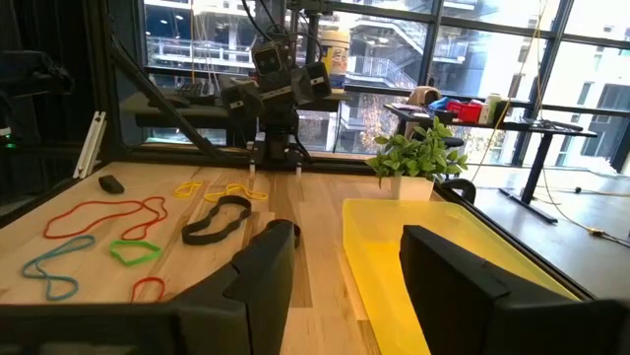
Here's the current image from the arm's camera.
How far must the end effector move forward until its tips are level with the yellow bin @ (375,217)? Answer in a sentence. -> The gripper's remaining advance to be level with the yellow bin @ (375,217) is 12.8 inches.
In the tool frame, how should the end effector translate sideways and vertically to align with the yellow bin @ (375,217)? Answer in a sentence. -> In the gripper frame, pointing the fingers straight at the yellow bin @ (375,217) calls for a shift of 2.6 inches right and 6.4 inches down.
